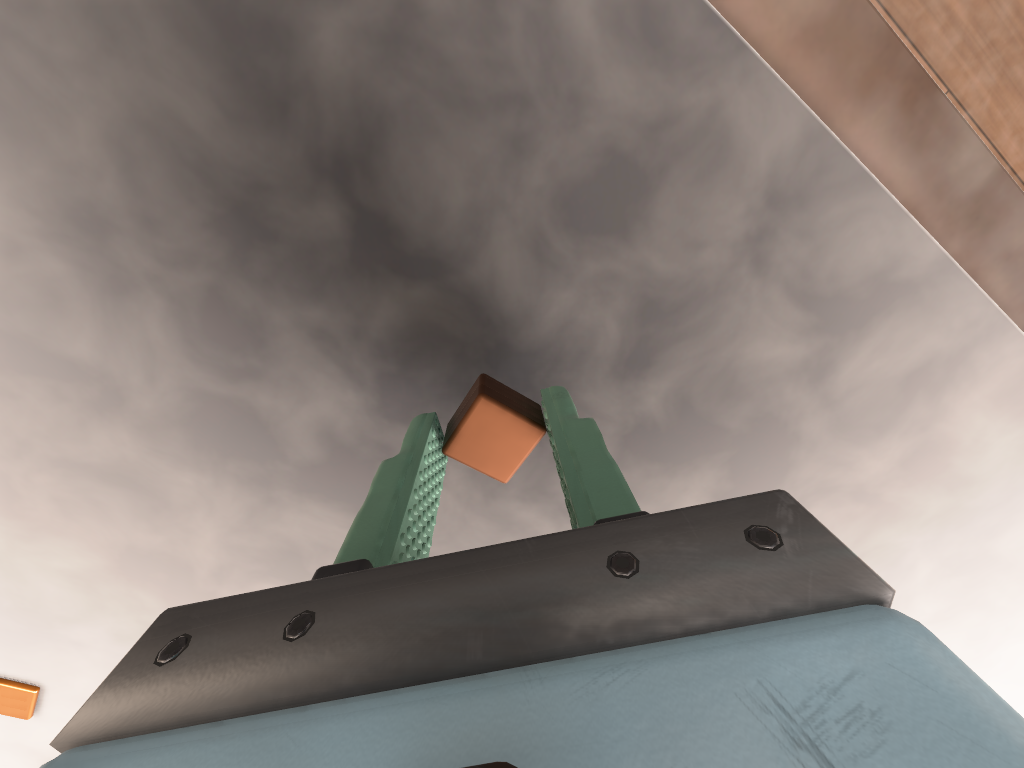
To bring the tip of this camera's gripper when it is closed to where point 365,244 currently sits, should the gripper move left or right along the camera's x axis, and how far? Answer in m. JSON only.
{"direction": "left", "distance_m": 0.053}

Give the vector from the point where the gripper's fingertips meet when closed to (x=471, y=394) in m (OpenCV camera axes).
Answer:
(-0.008, -0.011, -0.010)

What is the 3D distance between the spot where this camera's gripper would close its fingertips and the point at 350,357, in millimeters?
75

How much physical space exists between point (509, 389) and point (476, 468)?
0.110ft

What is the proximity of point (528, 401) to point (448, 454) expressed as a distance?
3.8 centimetres

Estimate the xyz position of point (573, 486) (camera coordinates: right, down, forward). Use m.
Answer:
(0.015, 0.025, 0.092)

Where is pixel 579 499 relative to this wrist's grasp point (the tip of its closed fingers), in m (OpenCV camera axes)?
(0.024, 0.012, -0.065)

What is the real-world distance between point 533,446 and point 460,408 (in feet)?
0.11

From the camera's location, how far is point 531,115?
137 millimetres

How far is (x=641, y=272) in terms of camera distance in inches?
6.35

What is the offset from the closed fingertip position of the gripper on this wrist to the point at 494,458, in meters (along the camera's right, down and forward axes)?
(0.001, 0.013, -0.011)

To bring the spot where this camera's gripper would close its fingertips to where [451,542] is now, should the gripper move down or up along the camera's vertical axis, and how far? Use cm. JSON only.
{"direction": "down", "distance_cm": 7.9}

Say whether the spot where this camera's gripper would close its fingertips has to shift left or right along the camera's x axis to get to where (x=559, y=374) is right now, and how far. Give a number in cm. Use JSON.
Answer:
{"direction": "right", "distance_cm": 3.1}

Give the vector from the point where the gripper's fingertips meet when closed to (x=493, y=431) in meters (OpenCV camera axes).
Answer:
(0.001, 0.002, -0.016)

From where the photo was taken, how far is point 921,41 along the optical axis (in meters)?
0.79

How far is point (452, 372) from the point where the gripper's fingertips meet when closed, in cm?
3.8

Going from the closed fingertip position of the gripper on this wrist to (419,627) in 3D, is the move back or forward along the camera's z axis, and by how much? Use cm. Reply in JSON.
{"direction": "back", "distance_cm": 9.9}

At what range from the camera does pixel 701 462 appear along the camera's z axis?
204 millimetres

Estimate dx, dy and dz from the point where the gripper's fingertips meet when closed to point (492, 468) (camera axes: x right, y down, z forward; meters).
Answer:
(0.000, 0.017, -0.009)

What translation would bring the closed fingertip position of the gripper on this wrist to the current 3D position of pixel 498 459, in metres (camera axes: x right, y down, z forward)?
(0.003, 0.014, -0.011)
